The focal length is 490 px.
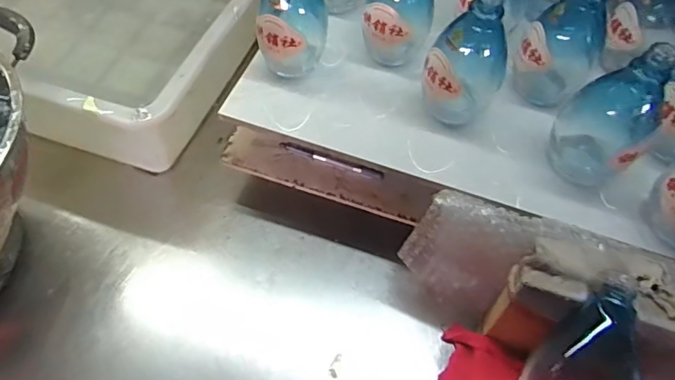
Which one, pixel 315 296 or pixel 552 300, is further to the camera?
pixel 315 296

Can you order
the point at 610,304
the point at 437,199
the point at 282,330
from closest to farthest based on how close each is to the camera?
the point at 610,304 < the point at 437,199 < the point at 282,330

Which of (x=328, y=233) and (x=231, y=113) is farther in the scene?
(x=328, y=233)

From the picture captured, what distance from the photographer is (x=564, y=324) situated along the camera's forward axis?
40.7 centimetres

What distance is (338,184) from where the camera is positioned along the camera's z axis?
547 mm

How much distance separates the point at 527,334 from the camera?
460mm

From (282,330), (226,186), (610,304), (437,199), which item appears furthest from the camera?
(226,186)

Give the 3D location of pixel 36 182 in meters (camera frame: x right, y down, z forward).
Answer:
(-0.374, -0.009, 0.584)

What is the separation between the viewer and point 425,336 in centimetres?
52.6

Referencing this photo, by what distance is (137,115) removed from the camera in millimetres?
473

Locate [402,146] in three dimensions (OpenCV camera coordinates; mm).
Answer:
(75, -54, 585)

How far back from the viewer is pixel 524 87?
556 millimetres

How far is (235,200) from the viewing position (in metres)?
0.620

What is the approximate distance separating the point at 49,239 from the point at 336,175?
331 mm

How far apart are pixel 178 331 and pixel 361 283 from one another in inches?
7.65

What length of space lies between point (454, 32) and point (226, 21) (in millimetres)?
278

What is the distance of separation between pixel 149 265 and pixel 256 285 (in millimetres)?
120

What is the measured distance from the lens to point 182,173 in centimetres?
61.2

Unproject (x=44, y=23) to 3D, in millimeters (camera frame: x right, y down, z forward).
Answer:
(-425, -241, 661)

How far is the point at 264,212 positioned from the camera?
0.626 metres

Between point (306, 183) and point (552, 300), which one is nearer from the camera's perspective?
point (552, 300)

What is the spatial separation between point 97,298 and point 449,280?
14.15 inches

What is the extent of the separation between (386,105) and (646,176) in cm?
27.1
